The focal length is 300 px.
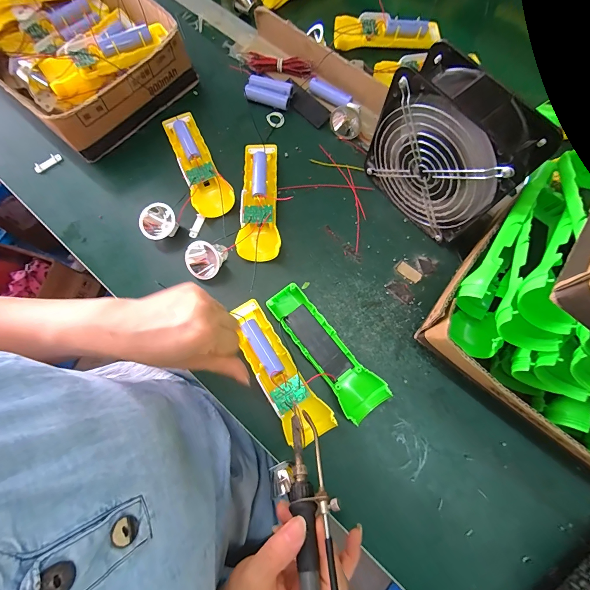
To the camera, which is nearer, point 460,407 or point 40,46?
point 460,407

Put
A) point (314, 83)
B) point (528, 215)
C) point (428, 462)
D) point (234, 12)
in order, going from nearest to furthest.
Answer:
point (528, 215) → point (428, 462) → point (314, 83) → point (234, 12)

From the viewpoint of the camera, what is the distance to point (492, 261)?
27.3 centimetres

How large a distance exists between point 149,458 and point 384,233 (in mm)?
338

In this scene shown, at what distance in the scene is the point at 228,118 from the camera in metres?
0.434

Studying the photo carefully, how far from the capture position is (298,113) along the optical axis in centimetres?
43.9

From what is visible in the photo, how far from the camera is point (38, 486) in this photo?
152 mm

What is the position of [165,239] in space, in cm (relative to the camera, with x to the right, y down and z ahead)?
(-16.8, -7.1, 39.1)

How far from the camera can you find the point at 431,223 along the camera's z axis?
0.360 m

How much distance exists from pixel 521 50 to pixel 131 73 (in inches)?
35.50

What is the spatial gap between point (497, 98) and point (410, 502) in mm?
386

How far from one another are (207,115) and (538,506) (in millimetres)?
613

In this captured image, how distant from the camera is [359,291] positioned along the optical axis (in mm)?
367

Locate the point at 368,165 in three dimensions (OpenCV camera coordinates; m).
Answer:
(0.095, -0.169, 0.392)

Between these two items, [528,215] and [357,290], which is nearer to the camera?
[528,215]

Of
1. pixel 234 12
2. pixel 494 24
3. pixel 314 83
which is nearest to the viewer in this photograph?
pixel 314 83

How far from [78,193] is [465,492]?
0.588 m

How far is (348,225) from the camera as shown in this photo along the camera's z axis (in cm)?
38.9

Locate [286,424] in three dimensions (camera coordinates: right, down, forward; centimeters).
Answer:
(-0.8, 13.0, 30.0)

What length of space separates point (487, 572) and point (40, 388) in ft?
1.339

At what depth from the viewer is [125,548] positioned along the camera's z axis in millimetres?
169

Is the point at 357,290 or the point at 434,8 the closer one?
the point at 357,290

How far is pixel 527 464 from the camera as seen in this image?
309 mm
